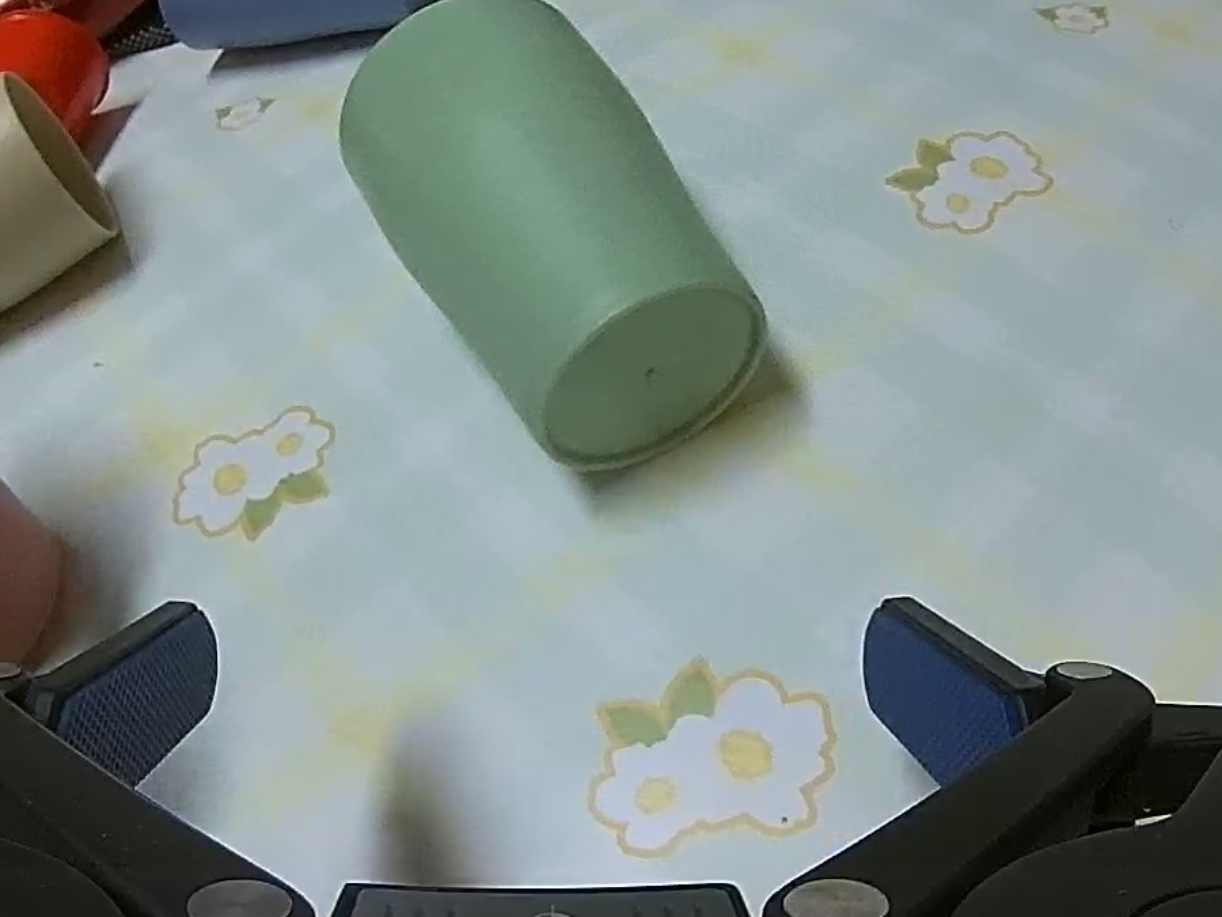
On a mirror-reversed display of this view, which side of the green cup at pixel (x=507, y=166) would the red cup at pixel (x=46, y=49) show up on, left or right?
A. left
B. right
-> B
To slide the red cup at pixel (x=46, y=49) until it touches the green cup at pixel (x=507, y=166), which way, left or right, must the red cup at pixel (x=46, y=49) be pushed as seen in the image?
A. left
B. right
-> B
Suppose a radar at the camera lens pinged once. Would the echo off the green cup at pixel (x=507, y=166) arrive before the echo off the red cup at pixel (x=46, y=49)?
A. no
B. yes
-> B
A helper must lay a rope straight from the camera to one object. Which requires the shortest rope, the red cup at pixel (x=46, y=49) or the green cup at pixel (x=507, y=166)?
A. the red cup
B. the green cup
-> B
